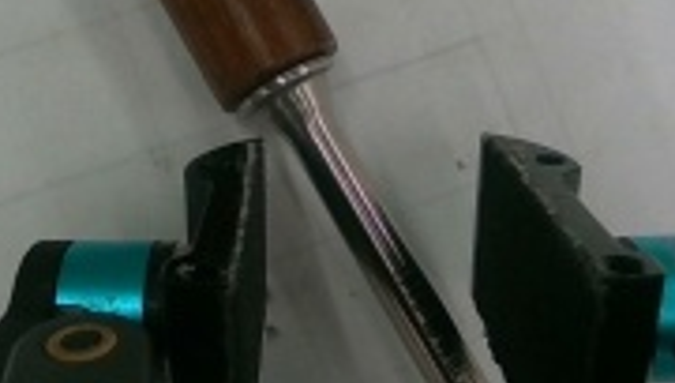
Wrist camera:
Q: Which lies at the greater depth: the thin metal shaft at 376,234 or the spot at pixel 129,328?
[A] the spot at pixel 129,328
[B] the thin metal shaft at 376,234
A: [B]
Q: how far away is the spot at pixel 151,1 from the spot at pixel 388,155
[A] 2 centimetres
[B] 4 centimetres
A: [B]
Q: Is the spot at pixel 121,317 located more distant from the camera compared to the spot at pixel 433,377?
[A] No
[B] Yes
A: [A]
Q: What's the depth to the spot at pixel 631,227?
[A] 4 centimetres
[B] 12 centimetres
[C] 2 centimetres
[D] 7 centimetres
A: [B]
